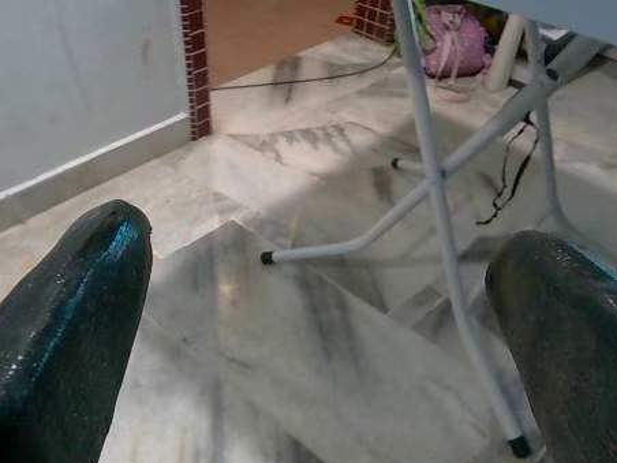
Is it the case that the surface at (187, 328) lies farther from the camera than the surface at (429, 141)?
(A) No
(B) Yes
B
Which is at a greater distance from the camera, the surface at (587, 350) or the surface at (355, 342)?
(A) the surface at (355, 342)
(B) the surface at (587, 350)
A
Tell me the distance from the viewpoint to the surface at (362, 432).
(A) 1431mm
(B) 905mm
B
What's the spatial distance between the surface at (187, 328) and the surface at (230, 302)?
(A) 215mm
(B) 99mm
B
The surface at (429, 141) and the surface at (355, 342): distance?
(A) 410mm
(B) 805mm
A
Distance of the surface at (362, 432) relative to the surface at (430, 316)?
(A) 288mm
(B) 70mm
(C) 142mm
A
